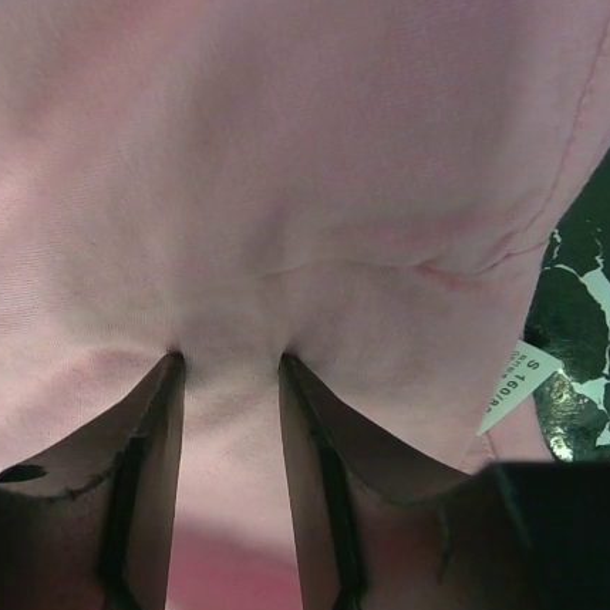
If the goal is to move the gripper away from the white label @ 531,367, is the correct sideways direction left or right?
left
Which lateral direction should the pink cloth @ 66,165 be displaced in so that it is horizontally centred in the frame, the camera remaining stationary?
right
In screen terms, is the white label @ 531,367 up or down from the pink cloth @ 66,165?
down
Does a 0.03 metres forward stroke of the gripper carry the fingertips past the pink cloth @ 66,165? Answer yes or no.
yes
